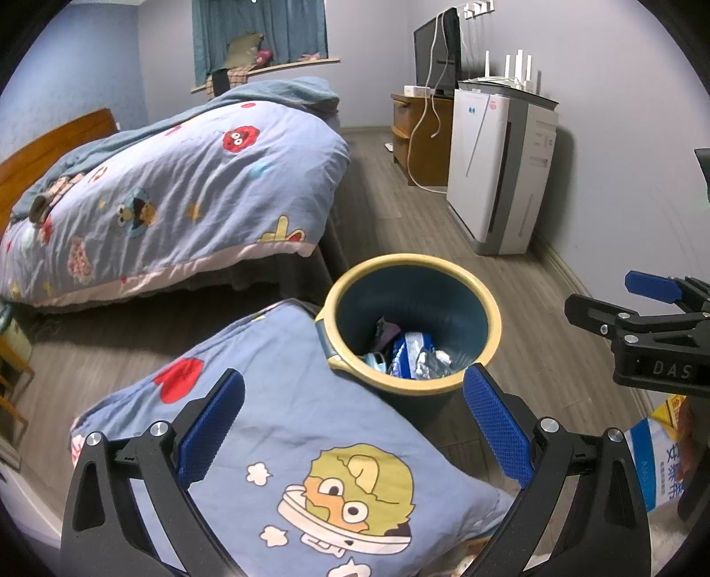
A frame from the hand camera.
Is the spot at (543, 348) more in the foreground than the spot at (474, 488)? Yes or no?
no
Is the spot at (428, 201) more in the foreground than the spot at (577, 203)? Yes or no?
no
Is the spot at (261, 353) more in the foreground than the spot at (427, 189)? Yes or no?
yes
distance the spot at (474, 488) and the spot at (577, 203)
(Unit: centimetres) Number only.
87.9
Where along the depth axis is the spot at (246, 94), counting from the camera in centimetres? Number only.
52.6
